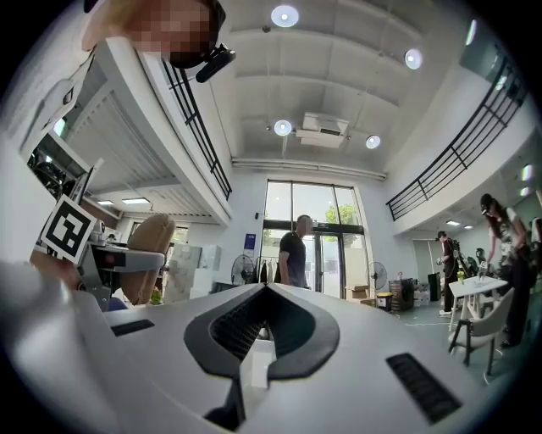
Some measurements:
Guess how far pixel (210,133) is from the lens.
2.53 m

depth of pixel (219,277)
3.02 m

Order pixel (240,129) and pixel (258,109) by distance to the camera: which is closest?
Pixel (258,109)

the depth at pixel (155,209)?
3.53 m

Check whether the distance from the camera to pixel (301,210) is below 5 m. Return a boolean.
True

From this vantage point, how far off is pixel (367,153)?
3.82 m

